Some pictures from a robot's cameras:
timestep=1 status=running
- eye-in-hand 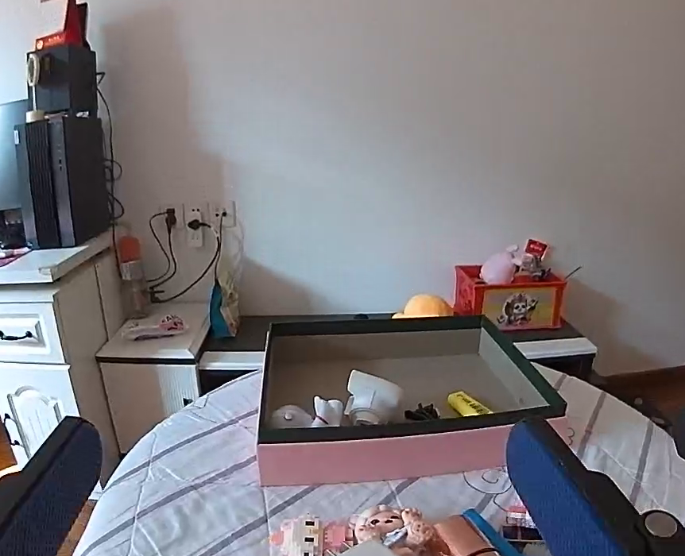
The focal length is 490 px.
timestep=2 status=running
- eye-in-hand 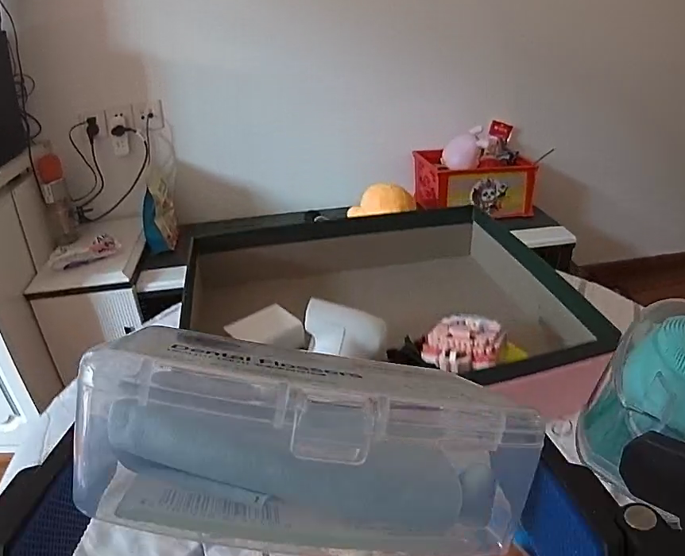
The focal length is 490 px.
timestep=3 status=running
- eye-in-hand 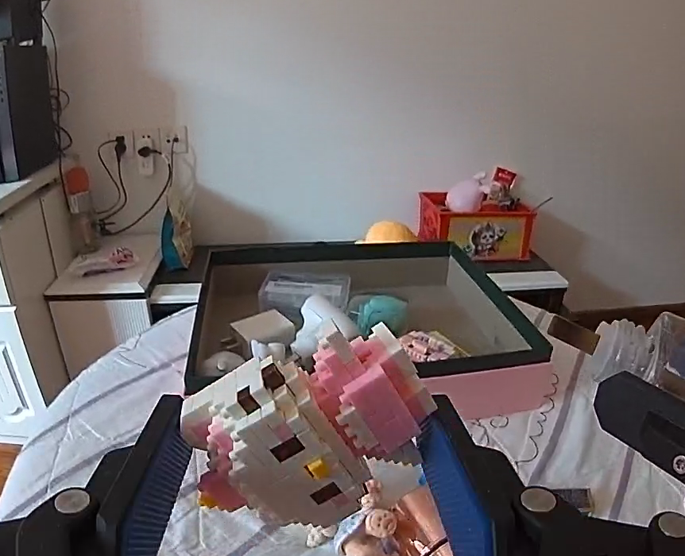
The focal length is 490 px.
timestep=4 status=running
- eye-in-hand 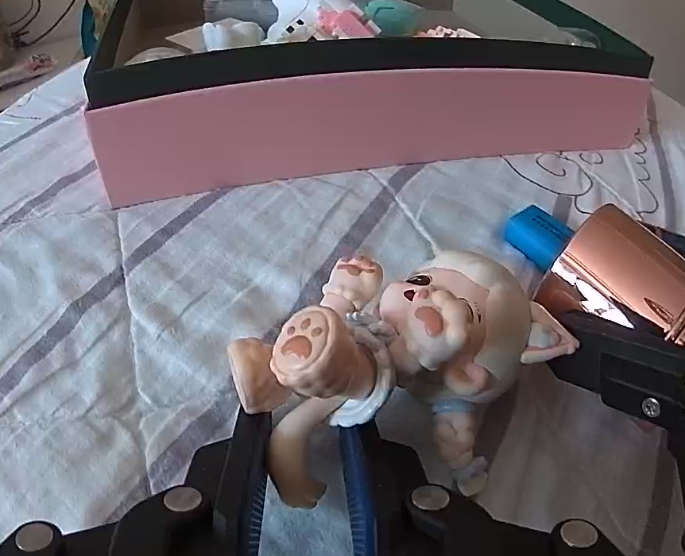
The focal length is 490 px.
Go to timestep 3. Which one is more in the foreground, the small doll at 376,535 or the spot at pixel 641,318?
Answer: small doll at 376,535
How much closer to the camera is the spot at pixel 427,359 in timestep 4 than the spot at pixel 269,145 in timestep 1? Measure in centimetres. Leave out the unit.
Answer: 140.3
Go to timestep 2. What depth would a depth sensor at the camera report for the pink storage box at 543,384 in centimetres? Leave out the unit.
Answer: 27.5
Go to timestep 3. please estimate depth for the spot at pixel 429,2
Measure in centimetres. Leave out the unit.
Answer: 133.5
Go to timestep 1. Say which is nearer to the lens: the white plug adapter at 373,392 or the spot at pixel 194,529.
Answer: spot at pixel 194,529
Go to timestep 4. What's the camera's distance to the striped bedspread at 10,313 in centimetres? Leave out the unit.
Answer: 13.8
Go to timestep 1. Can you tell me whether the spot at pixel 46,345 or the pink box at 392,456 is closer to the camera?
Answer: pink box at 392,456
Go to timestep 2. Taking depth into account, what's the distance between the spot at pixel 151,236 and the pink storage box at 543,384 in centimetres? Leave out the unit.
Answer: 115.9
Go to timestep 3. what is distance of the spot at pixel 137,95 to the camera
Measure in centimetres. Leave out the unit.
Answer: 132.0
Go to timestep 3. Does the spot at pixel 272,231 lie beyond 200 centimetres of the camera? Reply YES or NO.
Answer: NO
